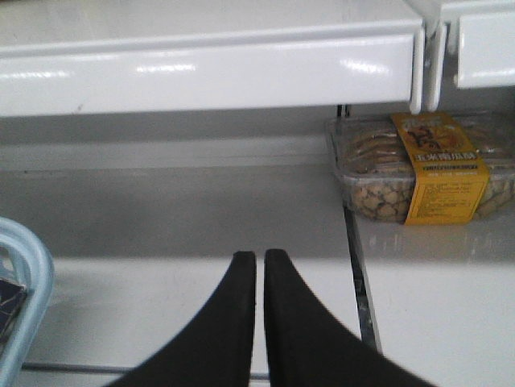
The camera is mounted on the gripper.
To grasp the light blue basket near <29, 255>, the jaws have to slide left.
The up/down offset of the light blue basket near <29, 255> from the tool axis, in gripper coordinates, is 3 in down.
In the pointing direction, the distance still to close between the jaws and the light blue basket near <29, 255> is 6 in.
